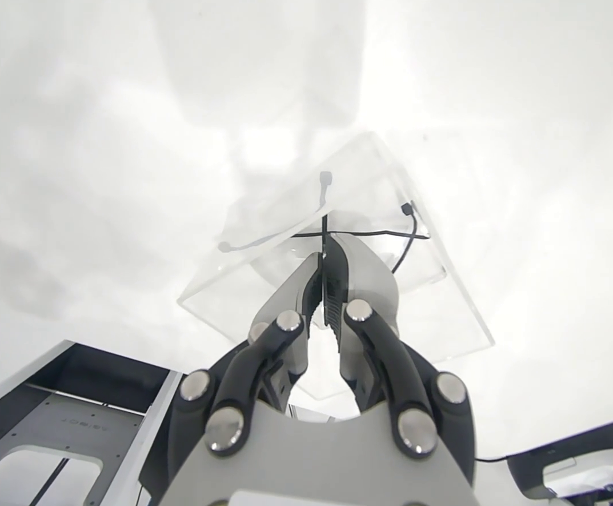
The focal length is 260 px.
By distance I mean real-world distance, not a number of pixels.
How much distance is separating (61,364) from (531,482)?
7.602 ft

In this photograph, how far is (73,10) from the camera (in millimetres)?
86

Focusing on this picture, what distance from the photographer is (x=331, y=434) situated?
6.0 cm

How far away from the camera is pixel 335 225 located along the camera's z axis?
127mm

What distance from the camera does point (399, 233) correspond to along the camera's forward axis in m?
0.127

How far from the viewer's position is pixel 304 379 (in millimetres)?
225

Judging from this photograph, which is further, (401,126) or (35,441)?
(35,441)

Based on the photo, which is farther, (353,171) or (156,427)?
(156,427)

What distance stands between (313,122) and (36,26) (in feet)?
0.317

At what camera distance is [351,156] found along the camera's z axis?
0.347 ft

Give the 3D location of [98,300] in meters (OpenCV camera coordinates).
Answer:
(-0.132, 0.030, 0.174)

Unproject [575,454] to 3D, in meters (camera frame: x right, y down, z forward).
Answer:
(1.438, 1.071, 1.267)

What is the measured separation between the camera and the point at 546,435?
0.845 feet

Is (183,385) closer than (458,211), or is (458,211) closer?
(183,385)

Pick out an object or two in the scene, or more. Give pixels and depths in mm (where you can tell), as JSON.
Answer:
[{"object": "thin black zip tie", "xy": [324, 235]}, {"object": "clear plate", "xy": [454, 308]}, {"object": "black strip", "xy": [371, 234], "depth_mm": 128}]

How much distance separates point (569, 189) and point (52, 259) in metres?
0.266

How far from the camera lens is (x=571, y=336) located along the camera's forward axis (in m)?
0.164

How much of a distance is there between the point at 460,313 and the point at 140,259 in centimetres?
19.7
